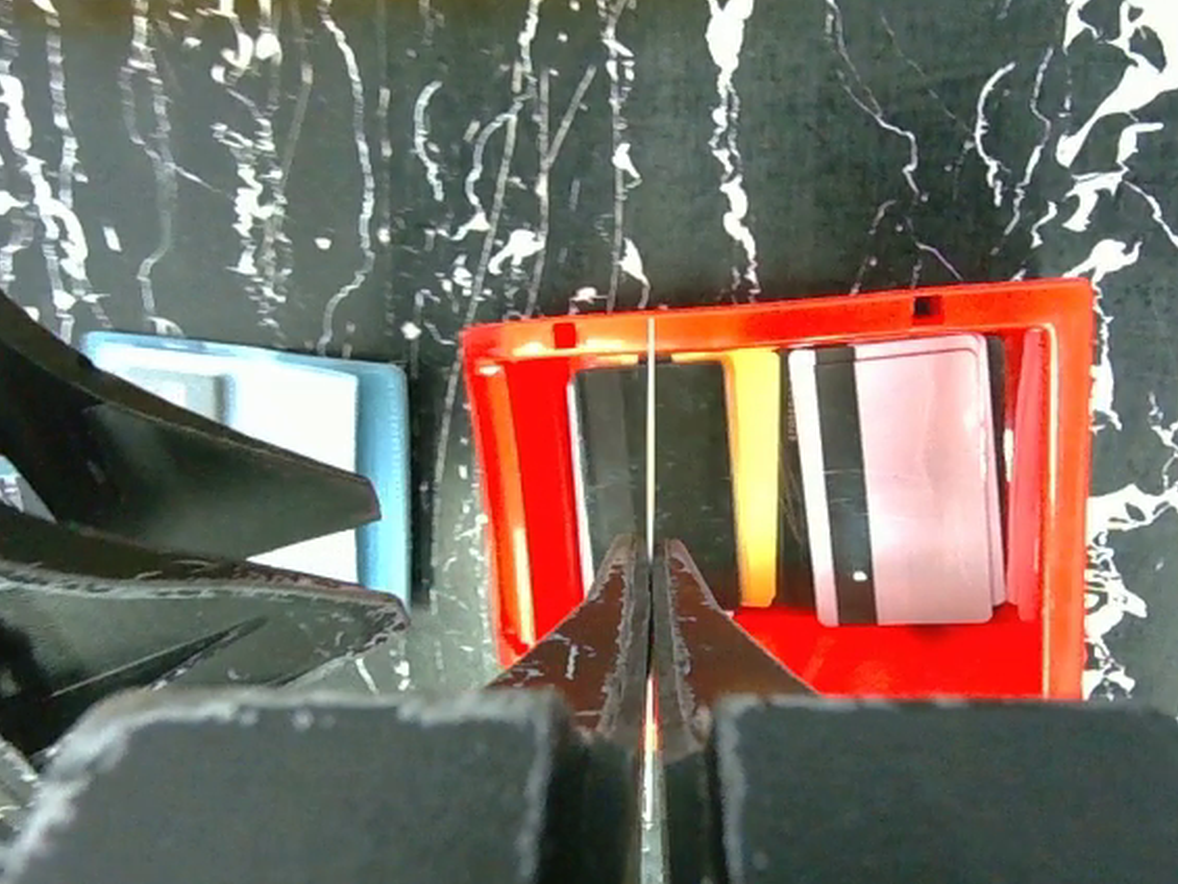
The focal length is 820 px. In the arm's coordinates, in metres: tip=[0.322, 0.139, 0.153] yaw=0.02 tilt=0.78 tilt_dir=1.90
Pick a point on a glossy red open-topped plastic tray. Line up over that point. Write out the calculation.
Glossy red open-topped plastic tray: pixel (1022, 655)
Where the gripper would land: (767, 463)
Error right in the picture: about 0.079 m
Error up in the picture: about -0.052 m
Picture right, in the arm's axes = (cos(yaw), sin(yaw)) = (cos(0.02), sin(0.02)) = (1.000, 0.020)
Picture up, in the arm's axes = (-sin(yaw), cos(yaw)) = (-0.020, 1.000)
Move = error right * picture right + error up * picture up = 0.079 * (1.000, 0.020) + (-0.052) * (-0.020, 1.000) = (0.080, -0.050) m
Goal = tip + move = (0.322, 0.139) + (0.080, -0.050) = (0.402, 0.089) m
Length of the move = sqrt(0.080^2 + (-0.050)^2) = 0.094 m
Already lined up (within 0.02 m)? 0.094 >= 0.02, so no
